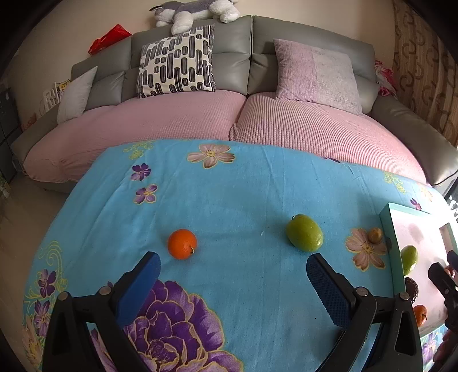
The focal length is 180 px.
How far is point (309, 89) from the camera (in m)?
0.547
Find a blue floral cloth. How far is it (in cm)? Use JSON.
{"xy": [229, 200], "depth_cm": 25.4}
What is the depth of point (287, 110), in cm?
50.4
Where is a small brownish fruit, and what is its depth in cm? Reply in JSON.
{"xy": [374, 235], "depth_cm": 19.6}
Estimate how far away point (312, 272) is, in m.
0.096
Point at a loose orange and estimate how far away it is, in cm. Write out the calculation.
Pixel: (182, 243)
Edges: (171, 233), (192, 254)
Apparent size = √((192 − 171)² + (254 − 233)²) = 30 px
Physical size ≈ 3.2 cm
Distance from the camera = focal length × physical size / apparent size = 180 × 3.2 / 30 = 19.2 cm
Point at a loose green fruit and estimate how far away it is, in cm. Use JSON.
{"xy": [304, 236], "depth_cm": 18.9}
